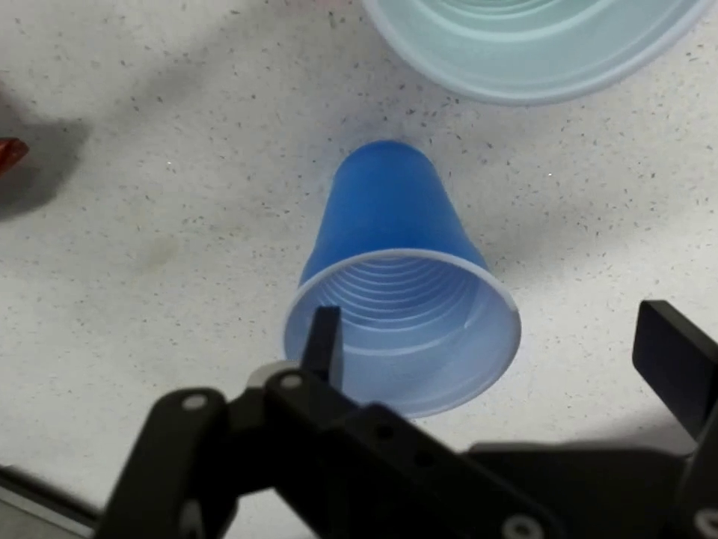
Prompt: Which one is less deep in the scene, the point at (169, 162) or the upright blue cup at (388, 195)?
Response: The upright blue cup at (388, 195)

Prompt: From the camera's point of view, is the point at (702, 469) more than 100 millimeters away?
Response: Nope

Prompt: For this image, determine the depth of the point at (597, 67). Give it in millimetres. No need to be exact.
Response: ~141 millimeters

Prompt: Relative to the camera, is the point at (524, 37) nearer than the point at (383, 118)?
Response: Yep

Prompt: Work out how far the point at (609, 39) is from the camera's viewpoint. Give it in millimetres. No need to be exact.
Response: ~145 millimeters

